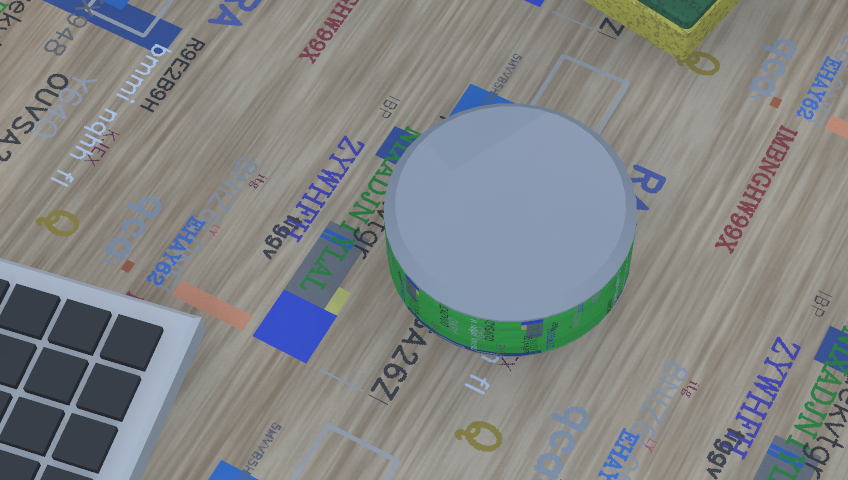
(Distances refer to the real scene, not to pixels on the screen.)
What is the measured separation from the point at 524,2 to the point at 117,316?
0.20 metres

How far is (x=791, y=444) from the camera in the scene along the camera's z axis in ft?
1.87

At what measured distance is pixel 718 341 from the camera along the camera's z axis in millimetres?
589

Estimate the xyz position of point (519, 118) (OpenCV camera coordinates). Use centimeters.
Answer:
(3.3, -4.2, 59.4)

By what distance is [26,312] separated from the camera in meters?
0.58

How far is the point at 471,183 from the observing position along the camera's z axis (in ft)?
1.91

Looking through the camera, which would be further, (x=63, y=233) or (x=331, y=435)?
(x=63, y=233)

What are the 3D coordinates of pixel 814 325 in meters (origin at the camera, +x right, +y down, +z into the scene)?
(0.133, 0.029, 0.591)

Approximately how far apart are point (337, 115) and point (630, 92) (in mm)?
109

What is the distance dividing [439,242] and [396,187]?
0.03 meters

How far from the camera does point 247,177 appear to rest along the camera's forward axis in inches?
24.68

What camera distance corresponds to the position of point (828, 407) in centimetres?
57.5

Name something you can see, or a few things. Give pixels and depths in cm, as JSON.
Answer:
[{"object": "can", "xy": [509, 229], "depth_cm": 57.2}]

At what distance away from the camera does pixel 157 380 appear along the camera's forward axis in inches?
22.52

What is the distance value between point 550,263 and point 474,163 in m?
0.05

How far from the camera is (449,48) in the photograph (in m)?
0.65

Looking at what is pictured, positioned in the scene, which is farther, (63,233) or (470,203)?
(63,233)

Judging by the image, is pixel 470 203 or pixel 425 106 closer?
pixel 470 203
